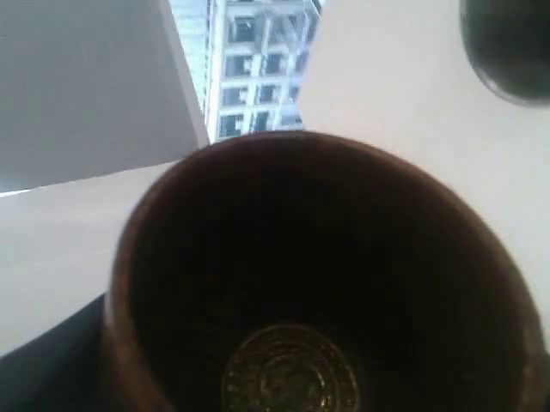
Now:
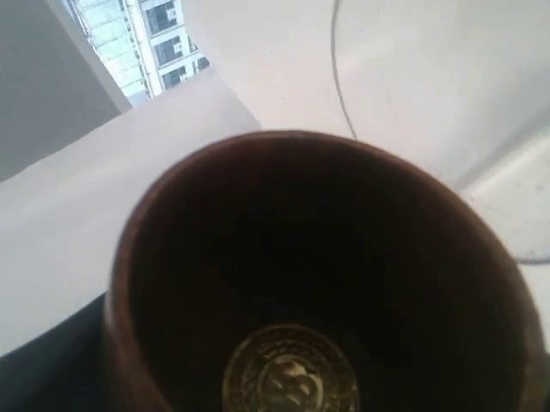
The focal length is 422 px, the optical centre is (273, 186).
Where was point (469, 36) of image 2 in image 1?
out of view
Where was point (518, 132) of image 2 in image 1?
out of view
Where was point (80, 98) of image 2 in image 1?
[161, 121]
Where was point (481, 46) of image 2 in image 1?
out of view
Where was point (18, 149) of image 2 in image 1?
[90, 149]
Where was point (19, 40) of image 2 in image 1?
[126, 55]
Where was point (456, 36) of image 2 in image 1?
out of view
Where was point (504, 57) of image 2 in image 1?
out of view
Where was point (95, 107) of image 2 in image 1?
[171, 133]
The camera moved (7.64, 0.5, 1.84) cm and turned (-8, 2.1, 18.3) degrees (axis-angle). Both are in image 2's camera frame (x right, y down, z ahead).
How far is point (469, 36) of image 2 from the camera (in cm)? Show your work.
In image 1: out of view, so can't triangulate
Depth ~ 25.4 cm
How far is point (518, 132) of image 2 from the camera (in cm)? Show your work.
In image 1: out of view, so can't triangulate
Depth ~ 25.9 cm
